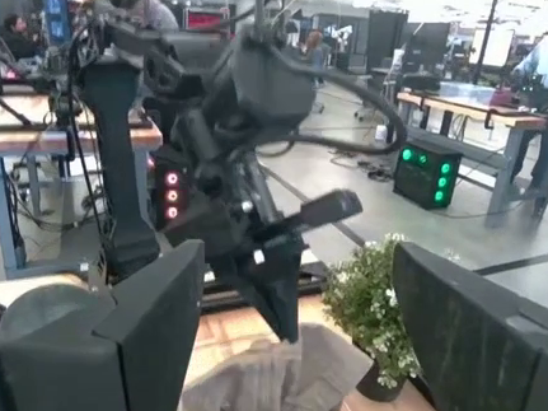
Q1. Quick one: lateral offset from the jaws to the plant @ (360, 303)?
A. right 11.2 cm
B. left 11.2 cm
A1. A

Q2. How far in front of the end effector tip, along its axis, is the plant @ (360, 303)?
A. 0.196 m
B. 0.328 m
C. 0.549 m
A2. B

